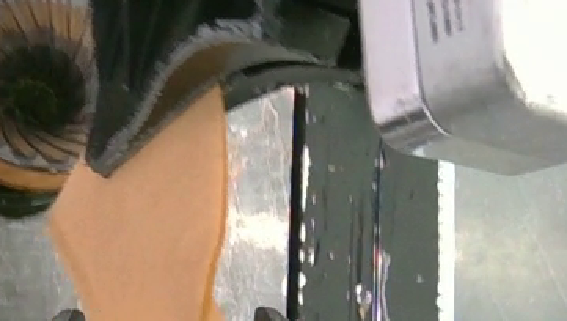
### Camera distance of the surface at (215,46)?
6 in.

### i need the depth for the surface at (106,284)
9 in.

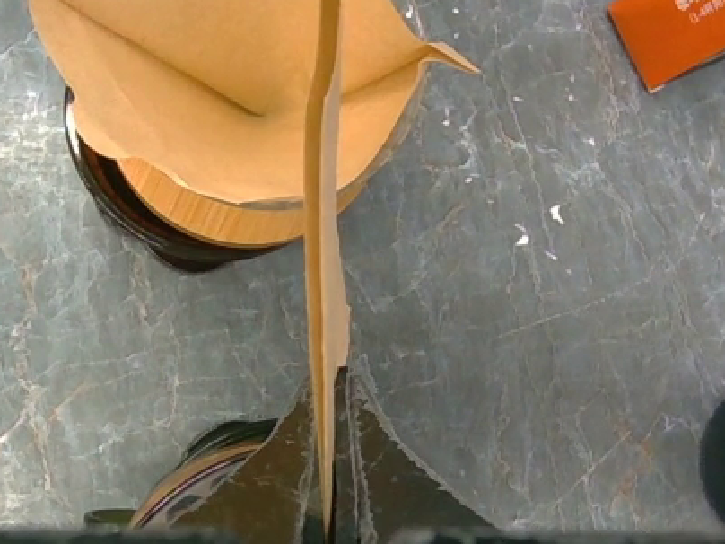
### Camera distance of the surface at (607,471)?
16 in.

### i need the depth for the surface at (38,277)
13 in.

